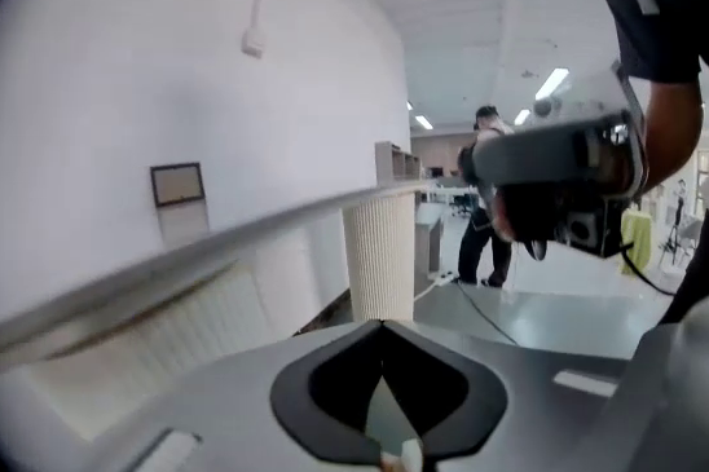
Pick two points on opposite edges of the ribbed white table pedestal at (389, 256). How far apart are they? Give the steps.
Real size ≈ 26.7 cm
Edges: (347, 256), (414, 256)
Size in pixels = 414 - 347 = 67 px
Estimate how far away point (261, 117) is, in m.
0.695
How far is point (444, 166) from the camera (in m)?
6.088
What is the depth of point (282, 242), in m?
0.841
